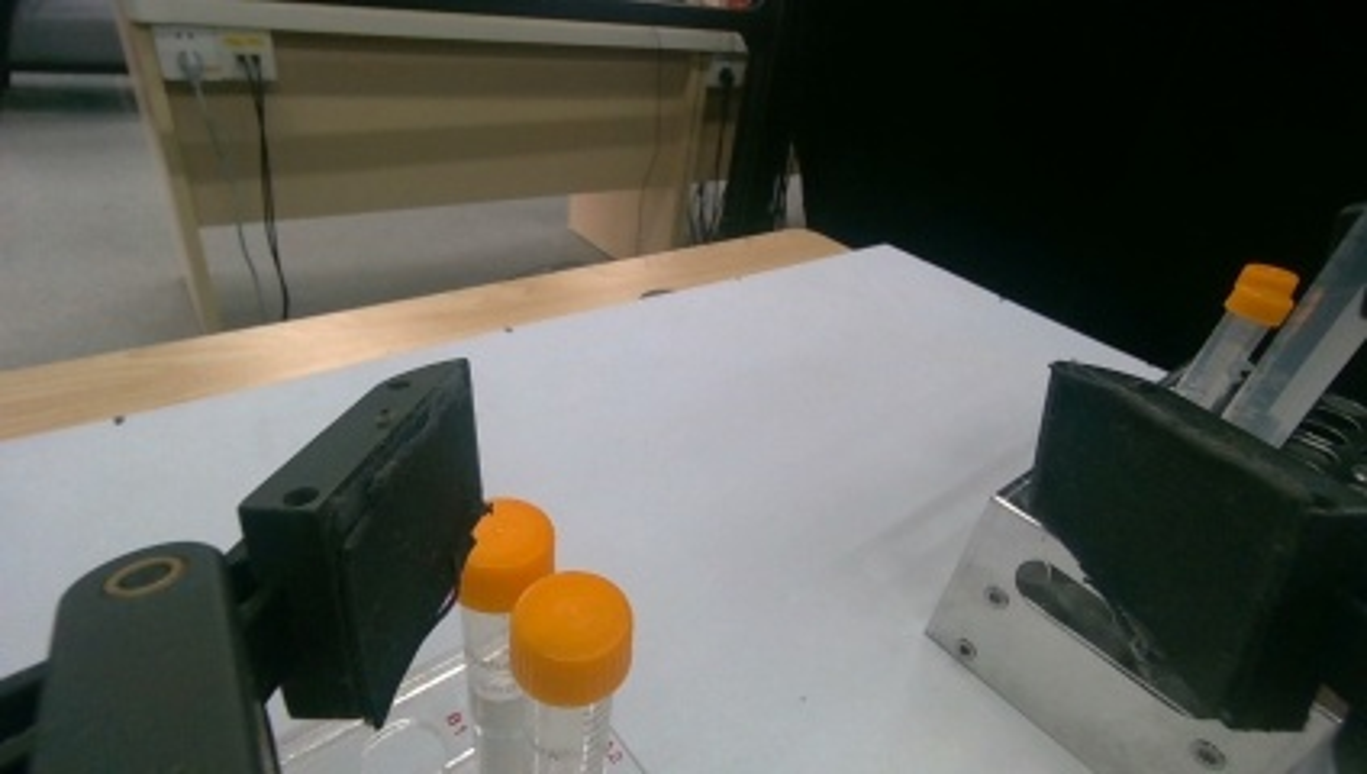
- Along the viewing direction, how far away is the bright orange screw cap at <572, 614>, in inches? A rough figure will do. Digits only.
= 5
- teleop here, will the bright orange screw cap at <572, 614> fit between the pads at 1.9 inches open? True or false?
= true
